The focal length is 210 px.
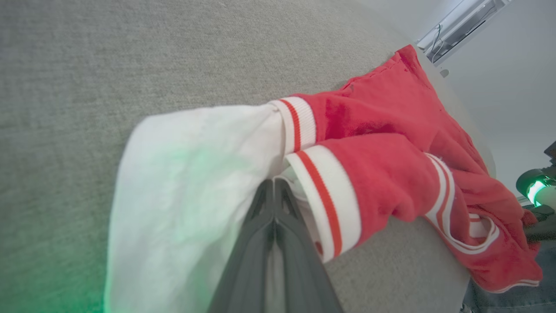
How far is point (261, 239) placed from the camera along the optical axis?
0.225 feet

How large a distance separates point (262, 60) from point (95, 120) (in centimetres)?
9.9

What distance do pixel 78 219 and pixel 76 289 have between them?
0.068 feet

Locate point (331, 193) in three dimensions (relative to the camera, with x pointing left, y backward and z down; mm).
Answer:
(-21, -84, 11)

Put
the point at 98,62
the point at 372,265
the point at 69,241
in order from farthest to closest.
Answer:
1. the point at 372,265
2. the point at 98,62
3. the point at 69,241

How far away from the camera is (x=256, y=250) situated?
0.07 meters

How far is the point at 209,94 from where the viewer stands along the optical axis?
0.350ft

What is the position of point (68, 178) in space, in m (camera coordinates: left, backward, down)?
(0.069, -0.067, 0.004)

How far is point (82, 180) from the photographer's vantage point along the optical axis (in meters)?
0.07

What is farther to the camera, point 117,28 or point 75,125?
point 117,28

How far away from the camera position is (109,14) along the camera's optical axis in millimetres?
100

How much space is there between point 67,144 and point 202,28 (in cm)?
9.8

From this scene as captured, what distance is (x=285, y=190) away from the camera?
8.8 centimetres

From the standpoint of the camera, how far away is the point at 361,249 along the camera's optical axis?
120 mm

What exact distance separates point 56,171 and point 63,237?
0.072 feet

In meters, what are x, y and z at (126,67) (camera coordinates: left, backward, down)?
(0.067, -0.092, -0.044)

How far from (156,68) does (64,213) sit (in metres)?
0.07

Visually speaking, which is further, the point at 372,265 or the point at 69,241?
the point at 372,265

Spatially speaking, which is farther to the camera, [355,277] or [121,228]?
[355,277]

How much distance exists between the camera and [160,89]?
0.313 feet

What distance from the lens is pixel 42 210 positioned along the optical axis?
0.202ft

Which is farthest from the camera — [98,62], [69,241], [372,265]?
[372,265]

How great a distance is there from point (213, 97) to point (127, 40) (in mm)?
48
